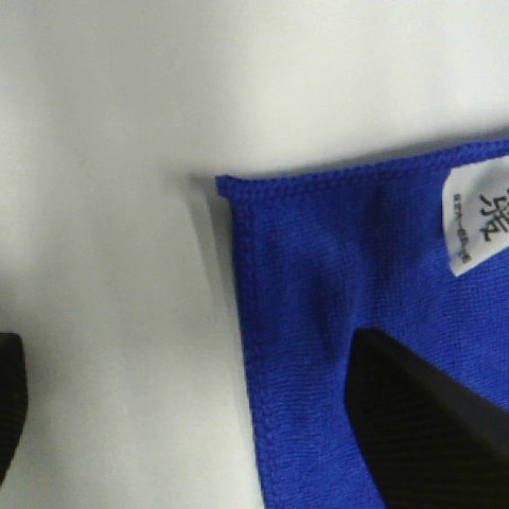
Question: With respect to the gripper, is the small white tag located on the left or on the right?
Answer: right

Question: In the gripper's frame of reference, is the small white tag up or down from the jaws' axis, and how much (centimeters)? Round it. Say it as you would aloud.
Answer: up: three centimetres

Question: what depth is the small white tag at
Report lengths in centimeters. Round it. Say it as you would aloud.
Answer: thirteen centimetres

